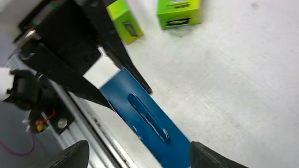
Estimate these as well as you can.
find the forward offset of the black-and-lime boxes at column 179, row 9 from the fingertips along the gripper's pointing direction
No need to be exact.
16 in

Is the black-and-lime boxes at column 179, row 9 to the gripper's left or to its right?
right

